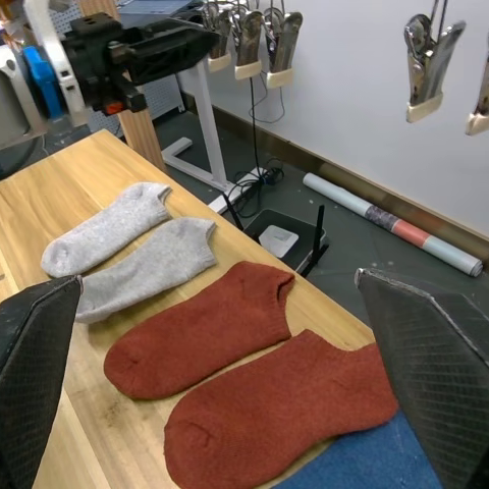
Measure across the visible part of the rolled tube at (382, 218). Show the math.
Physical size ≈ 59.2 cm
Edge pixels: (303, 176), (481, 271)
Size in the image = sqrt((481 - 303)^2 + (271 - 176)^2) = 202 px
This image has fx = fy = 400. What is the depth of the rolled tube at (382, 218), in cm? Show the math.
Distance from the camera = focal length * physical size / size in the image = 400 * 59.2 / 202 = 117.2 cm
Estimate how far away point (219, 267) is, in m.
0.42
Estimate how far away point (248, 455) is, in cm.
27.9
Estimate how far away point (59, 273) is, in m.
0.46
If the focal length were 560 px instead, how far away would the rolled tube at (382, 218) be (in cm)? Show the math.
Distance from the camera = focal length * physical size / size in the image = 560 * 59.2 / 202 = 164.1 cm
